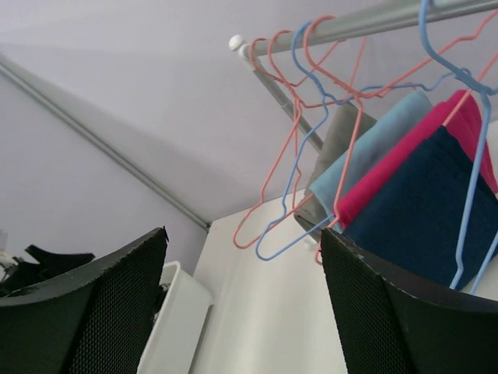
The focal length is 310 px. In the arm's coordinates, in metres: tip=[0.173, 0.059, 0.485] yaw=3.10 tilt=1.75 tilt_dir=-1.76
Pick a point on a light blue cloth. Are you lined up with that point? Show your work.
Light blue cloth: at (373, 148)
Going straight down, the gripper lands: below the image
Offset right in the image ≈ 0.076 m
Offset up in the image ≈ 0.320 m
Image right, in the arm's axes = (cos(yaw), sin(yaw)) = (cos(3.10), sin(3.10)) = (-0.999, 0.042)
Image up, in the arm's axes = (-sin(yaw), cos(yaw)) = (-0.042, -0.999)
Move = offset right × image right + offset up × image up = 0.076 × (-0.999, 0.042) + 0.320 × (-0.042, -0.999) = (-0.089, -0.316) m
Goal = tip + move = (0.173, 0.059) + (-0.089, -0.316) = (0.084, -0.257) m
Length of the move = √((-0.089)² + (-0.316)²) = 0.328 m
Lined up (within 0.02 m)? 0.328 ≥ 0.02, so no
